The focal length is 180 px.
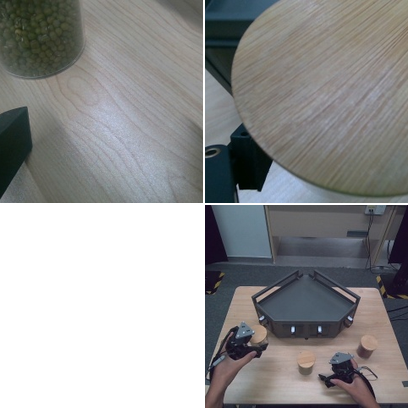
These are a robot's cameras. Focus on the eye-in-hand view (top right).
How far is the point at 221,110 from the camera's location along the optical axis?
0.938 ft

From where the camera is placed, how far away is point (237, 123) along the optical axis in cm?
27.1

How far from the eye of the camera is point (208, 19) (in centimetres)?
16.4

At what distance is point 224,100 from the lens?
11.62 inches

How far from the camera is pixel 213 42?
0.185 meters

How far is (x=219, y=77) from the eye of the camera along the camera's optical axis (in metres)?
0.231

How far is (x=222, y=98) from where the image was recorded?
0.976 ft

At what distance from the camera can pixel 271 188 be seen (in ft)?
0.706

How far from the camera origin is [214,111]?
0.942 ft

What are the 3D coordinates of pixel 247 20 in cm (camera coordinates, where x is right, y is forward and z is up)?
(-4.9, 15.7, 6.8)
